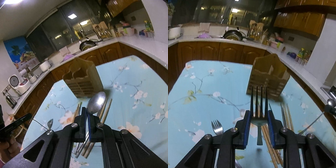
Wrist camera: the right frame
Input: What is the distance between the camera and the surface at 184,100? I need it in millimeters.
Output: 285 millimeters
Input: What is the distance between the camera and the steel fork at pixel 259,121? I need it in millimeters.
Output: 111 millimeters
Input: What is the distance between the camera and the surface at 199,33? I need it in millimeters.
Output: 1368 millimeters
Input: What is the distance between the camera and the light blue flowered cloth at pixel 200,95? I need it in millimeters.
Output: 336 millimeters
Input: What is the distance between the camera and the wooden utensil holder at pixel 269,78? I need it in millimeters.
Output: 349 millimeters
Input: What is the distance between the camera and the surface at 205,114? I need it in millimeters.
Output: 275 millimeters
